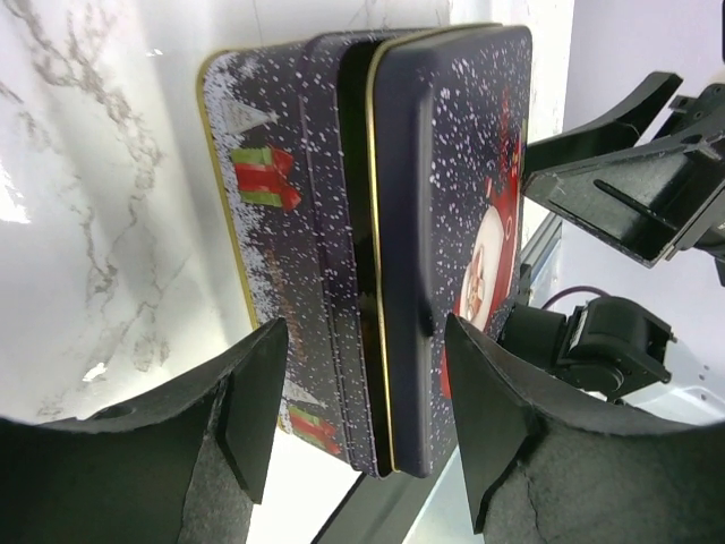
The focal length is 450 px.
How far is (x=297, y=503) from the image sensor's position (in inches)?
9.21

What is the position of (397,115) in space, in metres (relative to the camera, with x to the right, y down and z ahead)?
(0.007, -0.041, 0.113)

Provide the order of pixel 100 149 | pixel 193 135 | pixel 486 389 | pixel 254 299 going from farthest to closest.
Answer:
1. pixel 254 299
2. pixel 193 135
3. pixel 100 149
4. pixel 486 389

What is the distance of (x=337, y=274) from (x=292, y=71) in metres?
0.060

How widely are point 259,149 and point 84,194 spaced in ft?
0.164

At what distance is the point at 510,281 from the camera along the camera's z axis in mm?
256

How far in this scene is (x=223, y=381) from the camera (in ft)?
0.301

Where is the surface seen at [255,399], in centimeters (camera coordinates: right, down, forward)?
(-2.8, 3.1, 10.9)

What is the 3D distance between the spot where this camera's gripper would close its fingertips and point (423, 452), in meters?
0.059

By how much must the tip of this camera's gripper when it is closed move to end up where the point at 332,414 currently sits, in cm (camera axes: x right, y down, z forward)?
(-1.3, 3.8, 2.9)

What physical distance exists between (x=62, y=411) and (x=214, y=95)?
104 mm

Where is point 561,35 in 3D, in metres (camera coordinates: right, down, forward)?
(0.220, -0.273, 0.502)

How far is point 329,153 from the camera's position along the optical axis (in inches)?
4.84

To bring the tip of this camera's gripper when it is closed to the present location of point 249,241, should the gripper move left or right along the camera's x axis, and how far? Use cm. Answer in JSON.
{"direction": "left", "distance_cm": 4.1}

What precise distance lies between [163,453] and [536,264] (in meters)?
0.593

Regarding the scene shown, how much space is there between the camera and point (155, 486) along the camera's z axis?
6.0 centimetres

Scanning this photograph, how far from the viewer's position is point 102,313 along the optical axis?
0.428ft

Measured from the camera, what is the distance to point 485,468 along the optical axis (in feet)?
0.327

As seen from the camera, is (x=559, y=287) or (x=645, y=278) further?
(x=559, y=287)

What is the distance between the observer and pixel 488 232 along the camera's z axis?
0.634 feet

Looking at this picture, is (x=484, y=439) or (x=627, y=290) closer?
(x=484, y=439)

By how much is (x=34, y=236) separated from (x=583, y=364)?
1.339 feet

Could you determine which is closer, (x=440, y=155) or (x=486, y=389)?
(x=486, y=389)

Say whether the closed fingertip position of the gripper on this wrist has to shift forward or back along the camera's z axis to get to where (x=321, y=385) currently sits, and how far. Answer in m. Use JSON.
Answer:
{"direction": "forward", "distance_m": 0.025}

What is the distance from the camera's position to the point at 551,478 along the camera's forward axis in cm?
6.4

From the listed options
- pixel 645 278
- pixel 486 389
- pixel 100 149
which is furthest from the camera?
pixel 645 278
